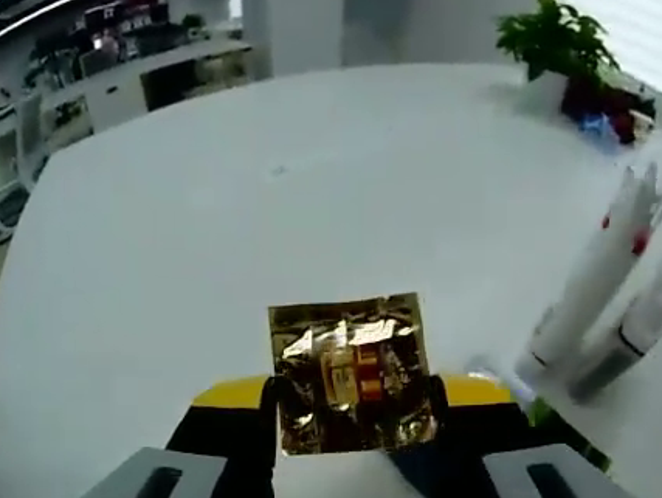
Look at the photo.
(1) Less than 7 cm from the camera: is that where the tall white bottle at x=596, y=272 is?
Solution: No
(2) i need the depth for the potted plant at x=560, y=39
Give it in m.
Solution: 0.613 m
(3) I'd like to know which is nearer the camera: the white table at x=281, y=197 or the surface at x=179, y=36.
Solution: The white table at x=281, y=197
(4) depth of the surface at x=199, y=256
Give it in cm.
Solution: 33.2 cm
